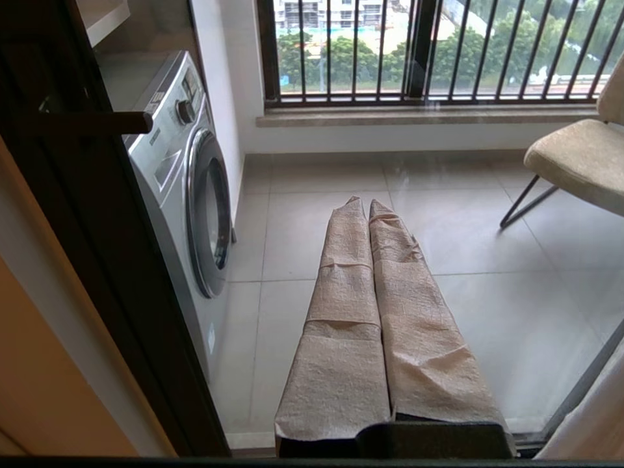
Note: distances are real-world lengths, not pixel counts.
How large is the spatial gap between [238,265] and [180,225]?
0.752 meters

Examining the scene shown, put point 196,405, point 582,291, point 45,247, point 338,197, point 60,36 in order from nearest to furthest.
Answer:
point 60,36 < point 45,247 < point 196,405 < point 582,291 < point 338,197

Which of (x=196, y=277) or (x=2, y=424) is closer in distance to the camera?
(x=2, y=424)

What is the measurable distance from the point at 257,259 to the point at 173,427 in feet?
2.965

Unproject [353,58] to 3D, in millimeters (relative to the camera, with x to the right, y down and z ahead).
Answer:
(205, -845, 2046)

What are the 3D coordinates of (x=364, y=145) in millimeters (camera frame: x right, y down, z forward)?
(284, -463, 2243)

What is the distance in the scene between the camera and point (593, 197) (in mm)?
1483

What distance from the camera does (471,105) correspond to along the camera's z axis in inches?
84.93

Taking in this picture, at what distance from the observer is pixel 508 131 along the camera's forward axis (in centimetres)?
216.7

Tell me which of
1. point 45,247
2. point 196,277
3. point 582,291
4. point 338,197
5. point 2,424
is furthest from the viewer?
point 338,197

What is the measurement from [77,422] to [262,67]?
69.34 inches

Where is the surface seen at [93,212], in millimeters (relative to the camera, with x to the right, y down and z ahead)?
(-274, -26, 542)

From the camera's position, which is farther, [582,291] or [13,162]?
[582,291]

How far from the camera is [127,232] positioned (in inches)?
22.31

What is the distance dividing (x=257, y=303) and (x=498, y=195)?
129.6 cm

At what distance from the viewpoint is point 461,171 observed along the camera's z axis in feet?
7.176

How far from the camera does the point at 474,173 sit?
2167mm

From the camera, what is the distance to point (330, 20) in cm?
191.5

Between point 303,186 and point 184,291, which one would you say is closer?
point 184,291

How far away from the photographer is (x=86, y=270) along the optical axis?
1.956ft

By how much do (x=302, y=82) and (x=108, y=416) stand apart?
1796 mm

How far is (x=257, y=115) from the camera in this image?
2116 mm

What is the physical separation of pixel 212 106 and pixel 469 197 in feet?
4.184
